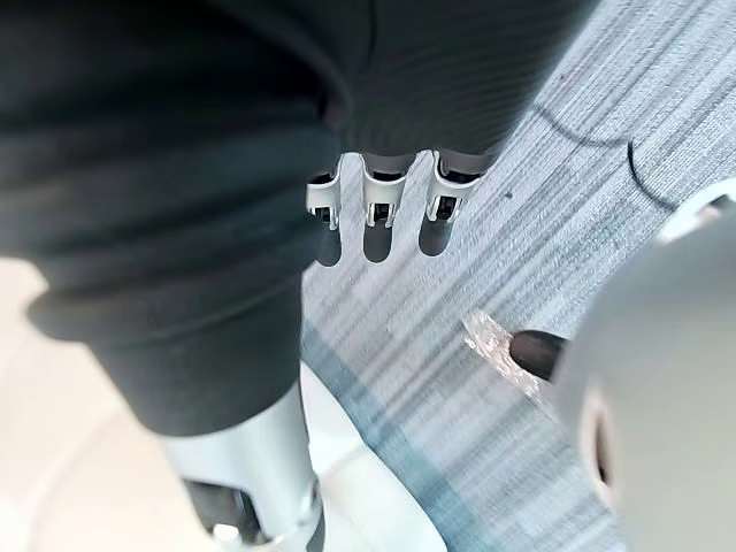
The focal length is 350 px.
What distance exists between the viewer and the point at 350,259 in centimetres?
66.6

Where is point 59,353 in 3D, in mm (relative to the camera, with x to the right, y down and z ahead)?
(-365, 75, 422)

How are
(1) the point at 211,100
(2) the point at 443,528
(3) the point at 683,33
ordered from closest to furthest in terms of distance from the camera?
1. (1) the point at 211,100
2. (3) the point at 683,33
3. (2) the point at 443,528

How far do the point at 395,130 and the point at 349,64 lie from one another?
0.024 meters

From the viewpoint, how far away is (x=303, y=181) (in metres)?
0.062

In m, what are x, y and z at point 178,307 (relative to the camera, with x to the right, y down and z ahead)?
(-0.029, 0.003, 0.056)

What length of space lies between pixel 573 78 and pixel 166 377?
2.110 ft

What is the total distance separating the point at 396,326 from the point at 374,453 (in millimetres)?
235

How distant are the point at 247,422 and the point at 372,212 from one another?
11.3 centimetres

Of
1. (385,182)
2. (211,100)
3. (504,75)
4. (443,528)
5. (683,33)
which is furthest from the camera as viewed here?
(443,528)

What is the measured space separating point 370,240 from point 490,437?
48.5 centimetres

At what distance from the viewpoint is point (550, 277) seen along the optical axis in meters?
0.512

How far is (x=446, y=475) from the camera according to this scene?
0.570 metres

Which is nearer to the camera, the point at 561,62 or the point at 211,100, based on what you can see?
the point at 211,100

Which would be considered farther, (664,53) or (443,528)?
(443,528)

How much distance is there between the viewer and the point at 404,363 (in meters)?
0.612

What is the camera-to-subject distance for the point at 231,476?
0.072 m

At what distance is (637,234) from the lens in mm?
467

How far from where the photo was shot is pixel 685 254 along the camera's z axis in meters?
0.176

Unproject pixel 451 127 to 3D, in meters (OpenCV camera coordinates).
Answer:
(0.022, -0.040, 0.085)

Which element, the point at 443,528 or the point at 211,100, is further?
the point at 443,528

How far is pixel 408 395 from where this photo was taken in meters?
0.605

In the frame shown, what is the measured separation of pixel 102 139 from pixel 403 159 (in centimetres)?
9.2
